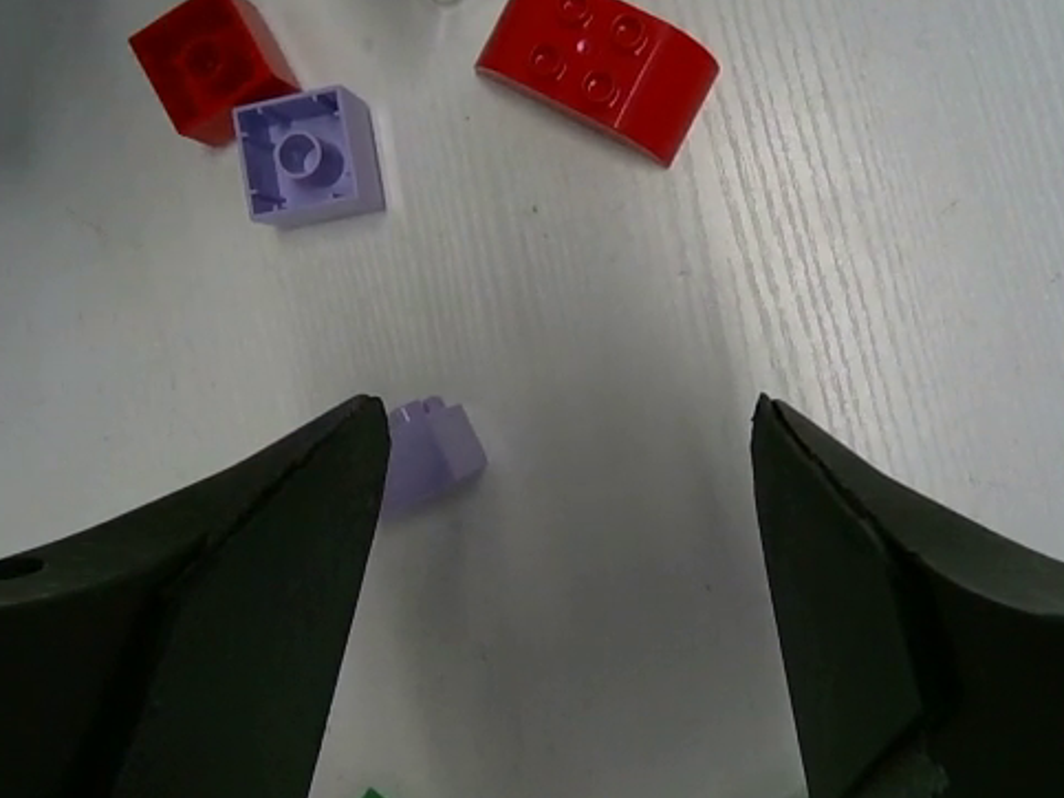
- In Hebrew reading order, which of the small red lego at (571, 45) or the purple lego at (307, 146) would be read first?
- The small red lego
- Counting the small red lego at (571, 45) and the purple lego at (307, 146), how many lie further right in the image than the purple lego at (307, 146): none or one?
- One
